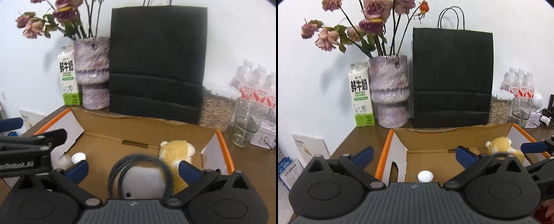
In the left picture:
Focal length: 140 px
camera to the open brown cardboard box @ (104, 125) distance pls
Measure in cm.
It's about 30.3 cm away.

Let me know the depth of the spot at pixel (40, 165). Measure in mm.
That's 77 mm.

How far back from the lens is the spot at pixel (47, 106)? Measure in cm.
72.0 cm.

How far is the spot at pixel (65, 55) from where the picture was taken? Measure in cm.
About 41.9 cm from the camera.

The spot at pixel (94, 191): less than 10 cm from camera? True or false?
False

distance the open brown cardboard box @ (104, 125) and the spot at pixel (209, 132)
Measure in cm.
I'd say 22.5 cm.

